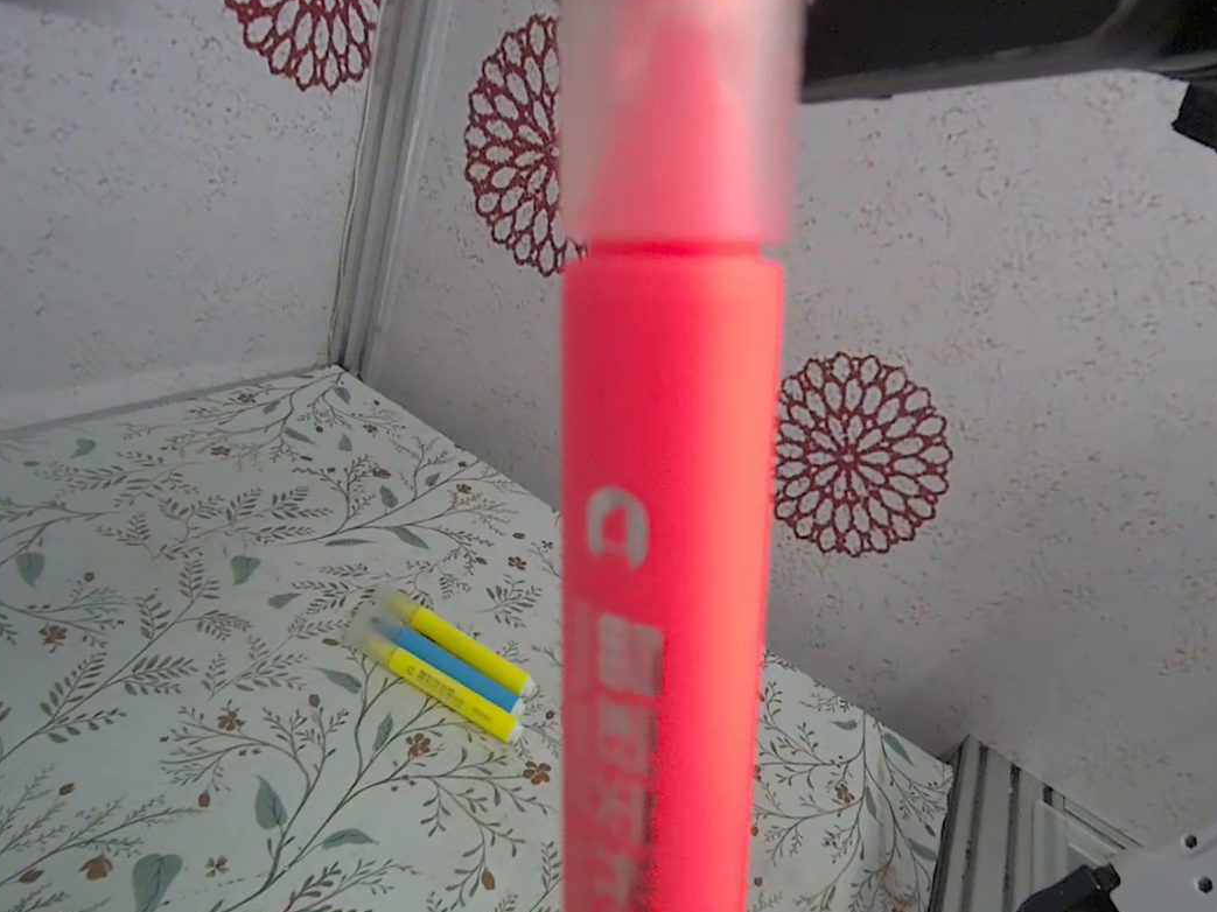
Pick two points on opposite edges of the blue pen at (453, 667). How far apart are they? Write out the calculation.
Actual size ≈ 11.0 cm
Edges: (381, 623), (516, 706)
Size in pixels = √((516 − 381)² + (706 − 623)²) = 158 px
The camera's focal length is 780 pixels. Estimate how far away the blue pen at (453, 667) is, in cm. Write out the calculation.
Depth = focal length × actual size ÷ size in pixels = 780 × 11.0 ÷ 158 = 54.3 cm
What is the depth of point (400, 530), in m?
0.648
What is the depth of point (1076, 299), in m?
0.568
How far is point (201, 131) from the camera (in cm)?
63.6
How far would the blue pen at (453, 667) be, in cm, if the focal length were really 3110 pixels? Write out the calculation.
Depth = focal length × actual size ÷ size in pixels = 3110 × 11.0 ÷ 158 = 216.5 cm
